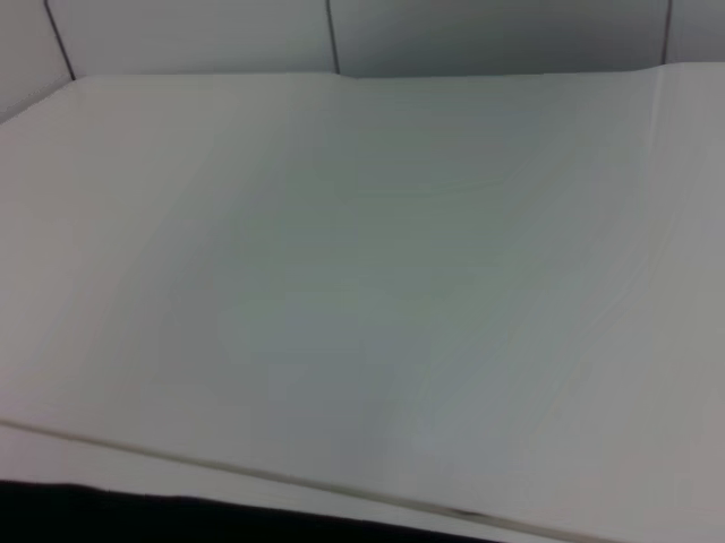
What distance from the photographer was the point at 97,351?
1.551 feet

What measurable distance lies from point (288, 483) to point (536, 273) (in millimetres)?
230

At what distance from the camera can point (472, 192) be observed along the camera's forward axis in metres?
0.590

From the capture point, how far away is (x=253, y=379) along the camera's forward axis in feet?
1.402

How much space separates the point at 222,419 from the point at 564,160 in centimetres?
38.8

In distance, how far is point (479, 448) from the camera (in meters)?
0.361

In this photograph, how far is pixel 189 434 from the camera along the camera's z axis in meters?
0.396

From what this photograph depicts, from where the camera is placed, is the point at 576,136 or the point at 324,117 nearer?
the point at 576,136

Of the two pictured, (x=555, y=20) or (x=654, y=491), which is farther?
(x=555, y=20)

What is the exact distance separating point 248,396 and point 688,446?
24.3cm

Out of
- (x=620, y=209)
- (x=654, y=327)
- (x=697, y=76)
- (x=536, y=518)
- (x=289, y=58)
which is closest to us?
(x=536, y=518)

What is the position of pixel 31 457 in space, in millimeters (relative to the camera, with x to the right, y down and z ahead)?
(-195, 106, 399)

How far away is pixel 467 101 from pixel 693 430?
50.0 cm

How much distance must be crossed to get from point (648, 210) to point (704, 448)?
23.6 cm

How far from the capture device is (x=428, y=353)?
1.399 ft

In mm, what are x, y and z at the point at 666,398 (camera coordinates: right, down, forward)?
(160, 68, 373)

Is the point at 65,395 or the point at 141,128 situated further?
the point at 141,128

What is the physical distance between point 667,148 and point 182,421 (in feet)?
1.545

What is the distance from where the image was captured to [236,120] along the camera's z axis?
2.641ft

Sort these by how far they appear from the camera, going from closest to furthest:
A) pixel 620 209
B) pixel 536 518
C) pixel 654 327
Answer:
pixel 536 518 < pixel 654 327 < pixel 620 209

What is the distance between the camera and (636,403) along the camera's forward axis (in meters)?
0.373

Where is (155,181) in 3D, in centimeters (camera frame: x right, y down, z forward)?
(-21.5, -9.2, 69.3)

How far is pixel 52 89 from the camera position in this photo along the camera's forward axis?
963 millimetres
